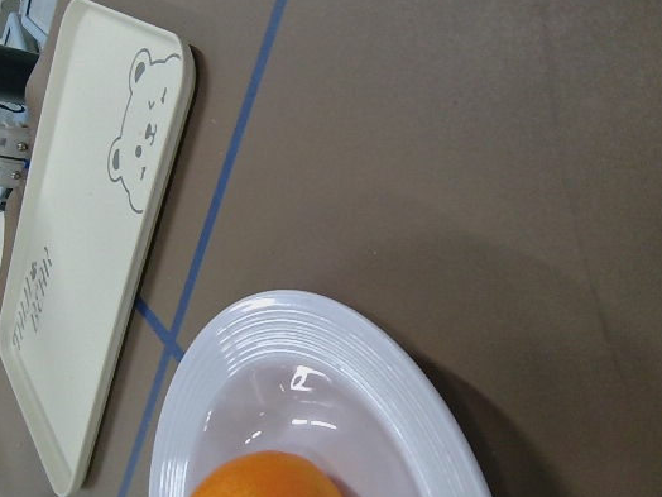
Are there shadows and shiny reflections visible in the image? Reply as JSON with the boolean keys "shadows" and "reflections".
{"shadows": true, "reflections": true}

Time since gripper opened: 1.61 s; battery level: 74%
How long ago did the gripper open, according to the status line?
1.61 s

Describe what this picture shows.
A white plate with a round orange object on it and a cream tray with a bear drawing sit on a brown surface marked with blue lines.

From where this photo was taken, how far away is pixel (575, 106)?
Approximately 19.8 cm

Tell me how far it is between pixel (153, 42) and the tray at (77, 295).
Approximately 22.2 cm

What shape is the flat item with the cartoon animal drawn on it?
A rectangle with rounded corners

